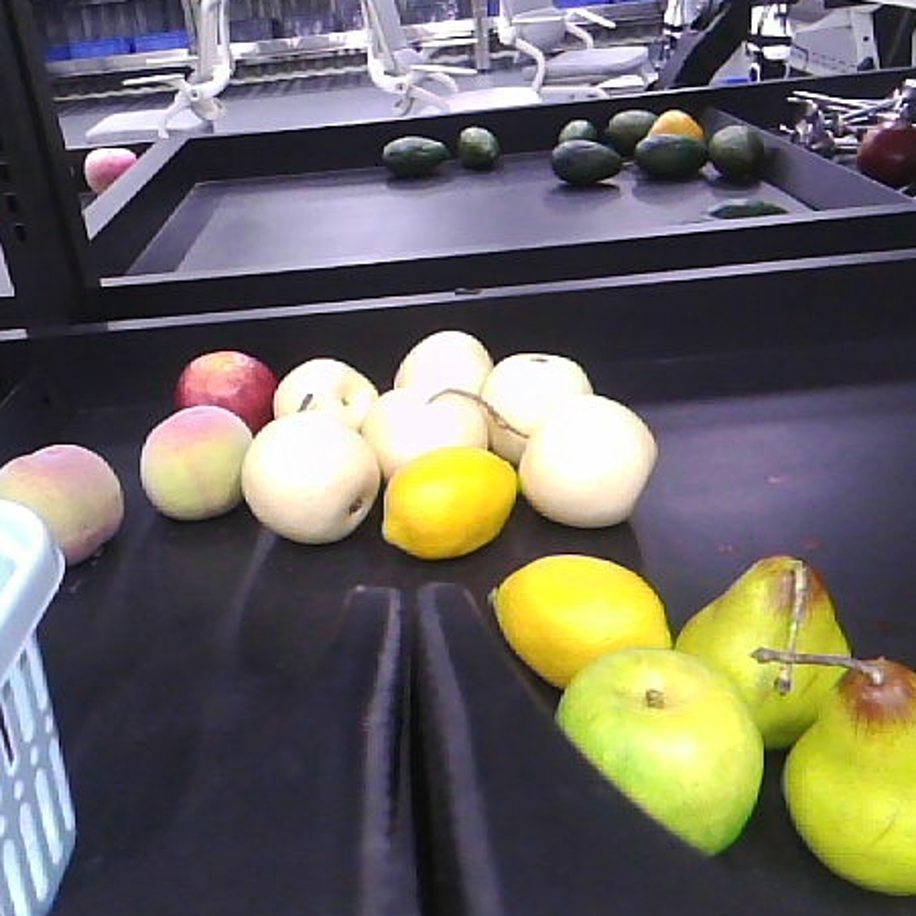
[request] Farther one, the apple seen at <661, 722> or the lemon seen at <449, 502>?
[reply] lemon
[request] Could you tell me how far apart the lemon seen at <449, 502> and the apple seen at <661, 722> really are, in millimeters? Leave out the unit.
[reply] 226
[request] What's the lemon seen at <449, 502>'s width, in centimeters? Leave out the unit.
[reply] 7.8
